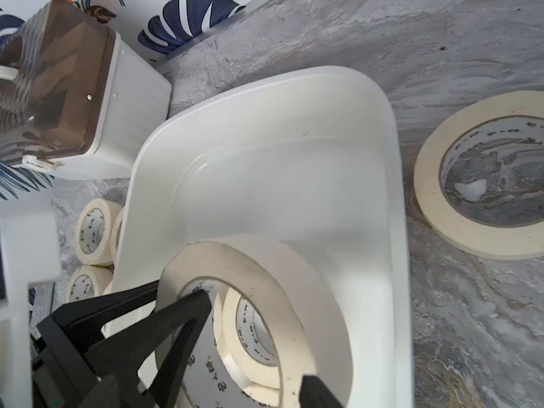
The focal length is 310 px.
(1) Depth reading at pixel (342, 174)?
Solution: 367 millimetres
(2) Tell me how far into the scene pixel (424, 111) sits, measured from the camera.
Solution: 348 millimetres
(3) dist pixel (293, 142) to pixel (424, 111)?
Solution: 136 millimetres
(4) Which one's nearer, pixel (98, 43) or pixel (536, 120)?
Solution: pixel (536, 120)
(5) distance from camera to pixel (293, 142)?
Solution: 406 millimetres
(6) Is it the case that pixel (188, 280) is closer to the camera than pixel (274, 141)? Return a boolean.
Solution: true
